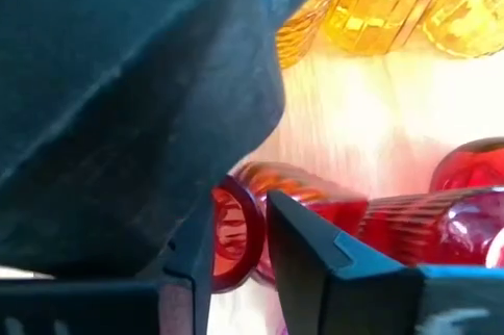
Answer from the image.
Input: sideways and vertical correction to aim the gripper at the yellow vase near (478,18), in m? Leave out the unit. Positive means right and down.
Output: [0.141, -0.058]
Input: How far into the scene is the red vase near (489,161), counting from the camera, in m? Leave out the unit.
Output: 0.159
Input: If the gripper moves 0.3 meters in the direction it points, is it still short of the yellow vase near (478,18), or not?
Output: no
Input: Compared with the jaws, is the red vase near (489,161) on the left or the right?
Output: right
